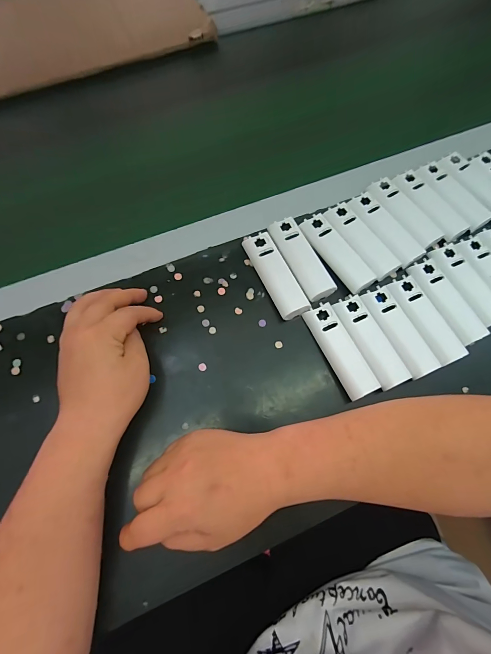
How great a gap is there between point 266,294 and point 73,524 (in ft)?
0.861

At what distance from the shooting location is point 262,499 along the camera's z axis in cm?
24.9

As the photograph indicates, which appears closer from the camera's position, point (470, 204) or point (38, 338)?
point (38, 338)

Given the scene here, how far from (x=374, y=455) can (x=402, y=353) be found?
0.124m

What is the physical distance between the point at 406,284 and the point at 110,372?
0.312 meters

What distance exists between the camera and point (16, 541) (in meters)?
0.230

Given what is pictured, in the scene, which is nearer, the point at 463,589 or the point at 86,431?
the point at 86,431

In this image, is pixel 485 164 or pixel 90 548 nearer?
pixel 90 548

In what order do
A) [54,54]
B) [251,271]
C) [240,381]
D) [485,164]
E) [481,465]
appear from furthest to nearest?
[54,54]
[485,164]
[251,271]
[240,381]
[481,465]

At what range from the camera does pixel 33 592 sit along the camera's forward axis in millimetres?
209

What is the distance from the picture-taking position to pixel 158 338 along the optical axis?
343 mm

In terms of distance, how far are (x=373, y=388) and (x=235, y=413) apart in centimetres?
13.8

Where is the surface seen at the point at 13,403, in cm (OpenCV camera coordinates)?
(-22.6, 7.5, 32.0)

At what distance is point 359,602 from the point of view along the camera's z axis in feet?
1.066

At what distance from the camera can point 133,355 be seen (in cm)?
28.3

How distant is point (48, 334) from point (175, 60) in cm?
44.1

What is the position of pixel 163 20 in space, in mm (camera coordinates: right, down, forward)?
(-122, -458, 495)

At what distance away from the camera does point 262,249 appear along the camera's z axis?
0.360 meters

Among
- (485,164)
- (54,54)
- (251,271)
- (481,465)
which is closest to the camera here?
(481,465)

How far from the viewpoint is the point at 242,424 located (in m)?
0.317

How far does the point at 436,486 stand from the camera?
0.243 metres

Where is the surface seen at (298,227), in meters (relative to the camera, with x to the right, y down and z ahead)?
(0.061, -0.114, 0.373)

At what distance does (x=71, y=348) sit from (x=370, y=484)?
10.43 inches
